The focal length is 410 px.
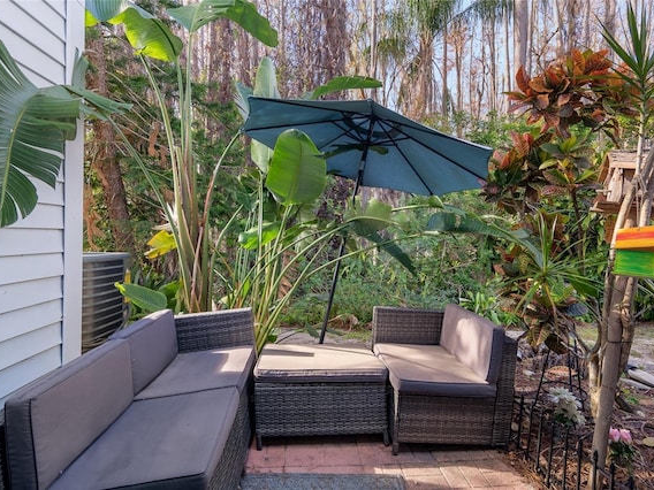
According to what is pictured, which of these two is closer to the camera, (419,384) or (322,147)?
(419,384)

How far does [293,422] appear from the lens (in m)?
2.44

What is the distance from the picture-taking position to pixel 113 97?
4.39 meters

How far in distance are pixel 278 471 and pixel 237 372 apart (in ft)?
1.90

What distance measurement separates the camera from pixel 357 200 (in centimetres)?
301

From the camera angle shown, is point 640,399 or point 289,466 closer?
point 289,466

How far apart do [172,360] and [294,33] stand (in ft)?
19.1

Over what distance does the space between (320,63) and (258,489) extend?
610 cm

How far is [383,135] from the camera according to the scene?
9.88 feet

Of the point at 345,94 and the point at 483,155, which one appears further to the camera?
the point at 345,94

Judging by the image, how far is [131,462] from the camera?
1393 millimetres

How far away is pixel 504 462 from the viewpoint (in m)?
2.32

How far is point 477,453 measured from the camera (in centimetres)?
244

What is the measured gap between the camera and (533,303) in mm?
2700

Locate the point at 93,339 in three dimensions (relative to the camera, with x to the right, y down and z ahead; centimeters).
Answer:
(-161, 66, 289)

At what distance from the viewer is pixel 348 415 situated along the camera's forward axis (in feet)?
8.08

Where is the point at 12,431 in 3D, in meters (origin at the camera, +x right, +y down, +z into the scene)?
(-0.93, 0.55, 1.24)

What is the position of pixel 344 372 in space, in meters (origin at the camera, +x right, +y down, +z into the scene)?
(0.11, 0.75, 2.44)

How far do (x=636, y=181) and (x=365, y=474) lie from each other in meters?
1.89

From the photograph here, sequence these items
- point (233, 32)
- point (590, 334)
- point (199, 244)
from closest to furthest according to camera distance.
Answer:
point (199, 244), point (590, 334), point (233, 32)

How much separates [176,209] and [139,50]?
1.10m

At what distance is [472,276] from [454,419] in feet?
10.9

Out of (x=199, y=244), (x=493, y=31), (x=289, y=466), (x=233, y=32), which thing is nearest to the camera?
(x=289, y=466)
